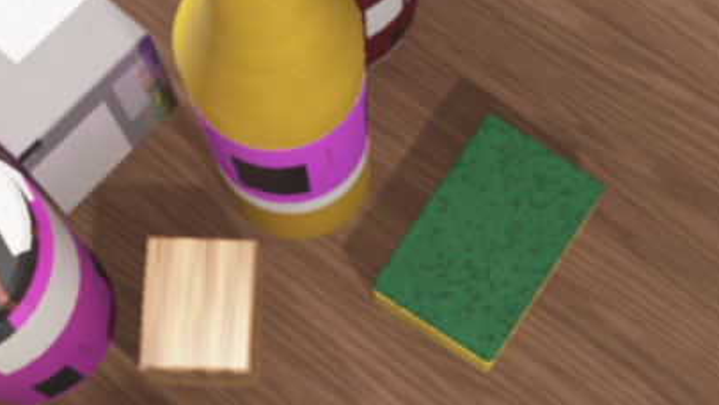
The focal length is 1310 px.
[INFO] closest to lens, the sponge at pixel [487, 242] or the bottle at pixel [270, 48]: the bottle
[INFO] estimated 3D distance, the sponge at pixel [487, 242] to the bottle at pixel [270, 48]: 16 cm
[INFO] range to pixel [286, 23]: 38 cm
